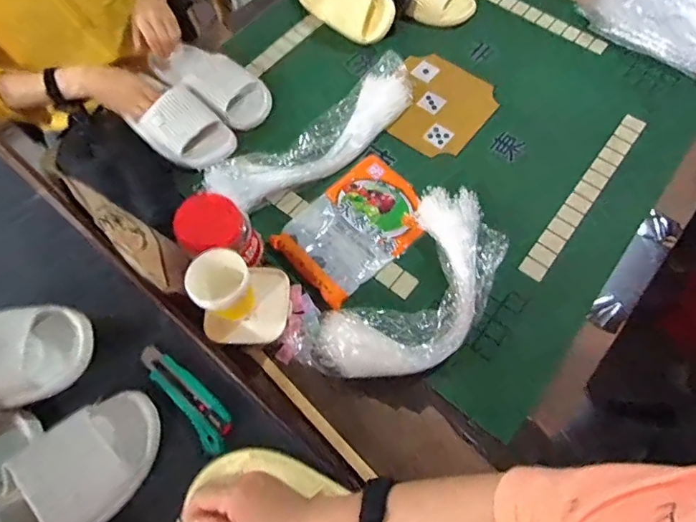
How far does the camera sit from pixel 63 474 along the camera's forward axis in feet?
1.757

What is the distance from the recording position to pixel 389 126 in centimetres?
84.9

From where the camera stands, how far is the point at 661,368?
3.935 ft

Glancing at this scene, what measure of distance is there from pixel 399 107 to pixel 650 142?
1.714 feet

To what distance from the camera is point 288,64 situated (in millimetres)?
959

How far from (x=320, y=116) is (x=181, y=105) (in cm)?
24.3

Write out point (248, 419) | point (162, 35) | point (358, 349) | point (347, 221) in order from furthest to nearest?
point (162, 35) → point (347, 221) → point (358, 349) → point (248, 419)

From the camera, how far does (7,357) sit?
545mm

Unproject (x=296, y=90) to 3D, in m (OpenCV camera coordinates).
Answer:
(-0.099, -0.337, 0.920)

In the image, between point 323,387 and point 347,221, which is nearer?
point 323,387

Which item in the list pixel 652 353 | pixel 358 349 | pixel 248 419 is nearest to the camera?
pixel 248 419

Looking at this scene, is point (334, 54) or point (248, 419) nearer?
point (248, 419)

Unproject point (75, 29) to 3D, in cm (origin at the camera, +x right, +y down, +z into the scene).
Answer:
(-50.2, -43.4, 90.7)

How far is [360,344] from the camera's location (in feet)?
2.115

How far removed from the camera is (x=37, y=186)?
73.7cm

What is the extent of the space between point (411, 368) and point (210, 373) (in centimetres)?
26.1

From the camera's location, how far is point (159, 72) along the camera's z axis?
3.092 feet

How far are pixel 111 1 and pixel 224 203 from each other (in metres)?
0.606

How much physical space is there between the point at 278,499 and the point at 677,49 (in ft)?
3.441

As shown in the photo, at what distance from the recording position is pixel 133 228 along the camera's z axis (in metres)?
0.625

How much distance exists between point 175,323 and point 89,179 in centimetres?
30.3

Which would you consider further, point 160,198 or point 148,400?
point 160,198

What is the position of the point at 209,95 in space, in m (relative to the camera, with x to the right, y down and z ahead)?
(-0.248, -0.303, 0.865)
